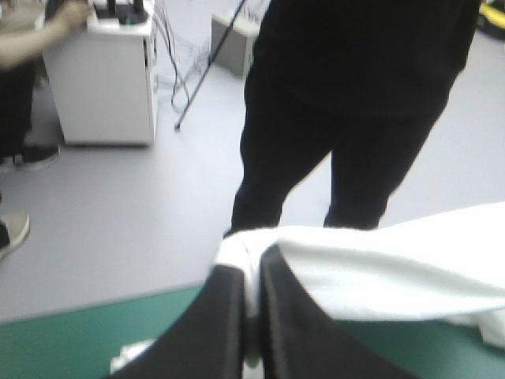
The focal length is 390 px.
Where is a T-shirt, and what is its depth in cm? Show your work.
Pixel: (364, 58)
Opposite edges: (254, 58), (465, 58)
Apparent span = 465 - 254 = 211 px
True span: about 36.8 cm
Distance from the camera = focal length * true span / apparent span = 390 * 36.8 / 211 = 68.0 cm
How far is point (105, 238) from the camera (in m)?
1.400
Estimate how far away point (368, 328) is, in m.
0.430
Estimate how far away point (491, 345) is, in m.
0.430
